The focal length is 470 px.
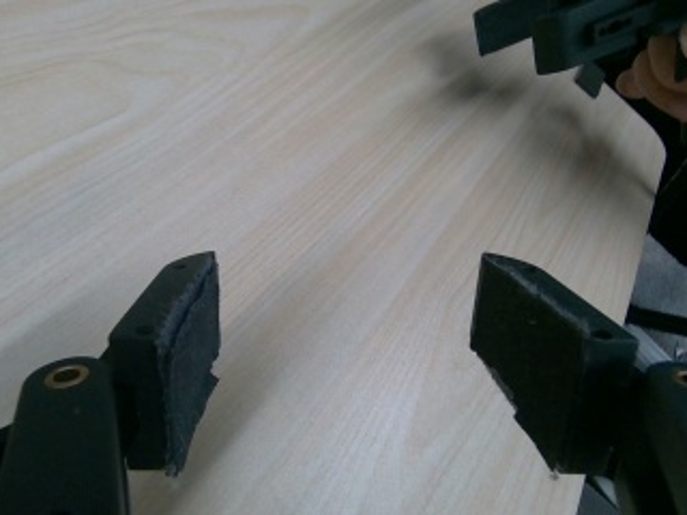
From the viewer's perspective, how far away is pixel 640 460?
69 millimetres

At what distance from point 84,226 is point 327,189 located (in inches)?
3.77

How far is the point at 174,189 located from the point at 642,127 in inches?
14.75

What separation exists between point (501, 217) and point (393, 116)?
2.98 inches

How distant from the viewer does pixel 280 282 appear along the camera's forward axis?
16.8 centimetres

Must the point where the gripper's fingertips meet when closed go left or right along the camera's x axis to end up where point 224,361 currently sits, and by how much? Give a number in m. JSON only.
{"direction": "left", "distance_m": 0.039}

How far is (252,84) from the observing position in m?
0.205

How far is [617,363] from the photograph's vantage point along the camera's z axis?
0.069 metres

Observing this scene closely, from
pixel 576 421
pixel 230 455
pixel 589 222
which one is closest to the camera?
pixel 576 421

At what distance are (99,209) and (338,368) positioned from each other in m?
0.097

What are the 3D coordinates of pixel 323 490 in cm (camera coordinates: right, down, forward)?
(-0.7, 7.2, 14.3)

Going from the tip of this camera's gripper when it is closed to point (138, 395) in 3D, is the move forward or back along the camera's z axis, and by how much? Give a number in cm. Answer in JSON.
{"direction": "back", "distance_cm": 5.7}

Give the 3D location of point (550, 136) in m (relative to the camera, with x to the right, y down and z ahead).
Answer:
(0.132, -0.078, 0.309)

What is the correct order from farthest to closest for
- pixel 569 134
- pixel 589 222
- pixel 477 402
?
pixel 569 134 → pixel 589 222 → pixel 477 402

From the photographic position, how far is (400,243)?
204 mm

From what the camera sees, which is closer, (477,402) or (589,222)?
(477,402)

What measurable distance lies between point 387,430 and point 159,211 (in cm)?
10.9

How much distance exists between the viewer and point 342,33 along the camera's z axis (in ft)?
0.834

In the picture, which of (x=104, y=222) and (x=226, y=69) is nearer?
(x=104, y=222)

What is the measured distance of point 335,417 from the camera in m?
0.155

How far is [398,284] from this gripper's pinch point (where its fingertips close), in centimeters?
8.2

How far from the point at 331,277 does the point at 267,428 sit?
0.061m

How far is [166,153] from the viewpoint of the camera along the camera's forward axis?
6.64 inches

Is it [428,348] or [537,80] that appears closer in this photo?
[428,348]

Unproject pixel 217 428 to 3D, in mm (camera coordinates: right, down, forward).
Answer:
(-38, 51, 136)

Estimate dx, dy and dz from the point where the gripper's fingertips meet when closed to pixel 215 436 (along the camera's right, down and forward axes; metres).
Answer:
(-0.038, 0.045, 0.021)

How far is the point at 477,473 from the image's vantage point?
17.1 centimetres
